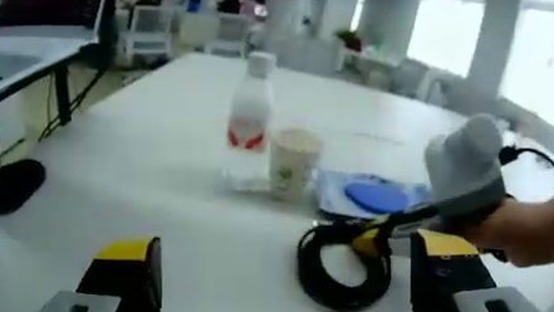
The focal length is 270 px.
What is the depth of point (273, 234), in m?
0.288
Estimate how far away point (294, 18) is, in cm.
265.6
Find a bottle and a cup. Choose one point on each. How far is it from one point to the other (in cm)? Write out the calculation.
Bottle: pixel (245, 170), depth ~ 33.9 cm
Cup: pixel (295, 149), depth ~ 34.0 cm
Difference across the image ~ 7.0 cm
Depth difference = 34.0 - 33.9 = 0.1 cm
Total distance = sqrt(difference across the image**2 + depth difference**2) = sqrt(7.0**2 + 0.1**2) = 7.0 cm
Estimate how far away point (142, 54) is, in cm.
279.8
